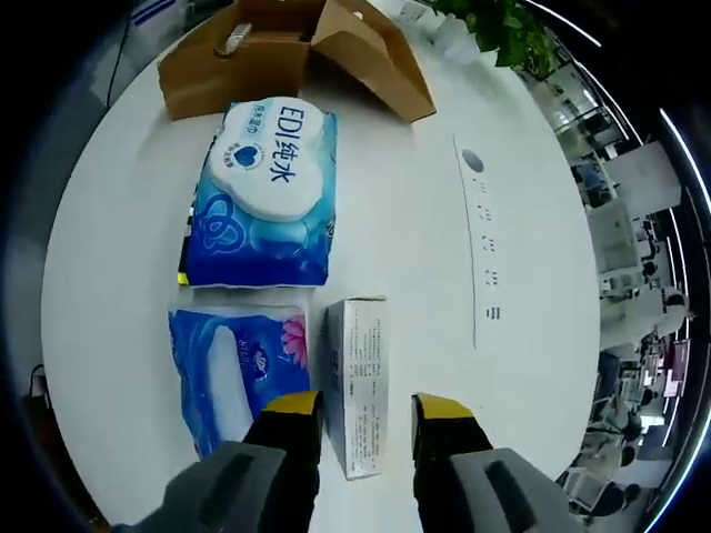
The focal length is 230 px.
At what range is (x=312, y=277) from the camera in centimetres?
15.0

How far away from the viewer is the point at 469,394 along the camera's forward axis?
22.3cm

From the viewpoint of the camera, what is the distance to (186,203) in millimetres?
150

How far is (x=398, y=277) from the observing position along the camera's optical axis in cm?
21.0

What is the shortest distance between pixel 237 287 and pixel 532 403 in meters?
0.415

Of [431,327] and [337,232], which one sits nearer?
[337,232]

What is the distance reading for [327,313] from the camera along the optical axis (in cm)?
18.3

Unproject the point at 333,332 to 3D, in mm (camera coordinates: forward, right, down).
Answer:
(147, -21, 30)

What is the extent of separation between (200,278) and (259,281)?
40 millimetres

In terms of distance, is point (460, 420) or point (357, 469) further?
point (357, 469)

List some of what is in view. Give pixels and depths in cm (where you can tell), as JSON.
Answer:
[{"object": "white carton", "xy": [357, 383], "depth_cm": 12.3}, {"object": "table", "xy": [533, 366], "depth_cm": 27.4}, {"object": "smaller blue pack", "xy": [227, 378], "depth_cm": 10.1}, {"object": "large blue tissue pack", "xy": [260, 193], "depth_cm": 10.8}, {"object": "box", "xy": [293, 50]}]

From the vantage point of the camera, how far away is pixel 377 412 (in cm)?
12.5

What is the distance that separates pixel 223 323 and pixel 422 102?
0.269m

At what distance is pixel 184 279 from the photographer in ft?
0.453

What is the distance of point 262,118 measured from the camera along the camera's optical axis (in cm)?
11.5

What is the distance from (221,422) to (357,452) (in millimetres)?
81

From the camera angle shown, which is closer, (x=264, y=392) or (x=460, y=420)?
(x=460, y=420)

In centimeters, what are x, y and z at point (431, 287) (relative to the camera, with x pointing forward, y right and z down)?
(22.1, 6.2, 0.2)
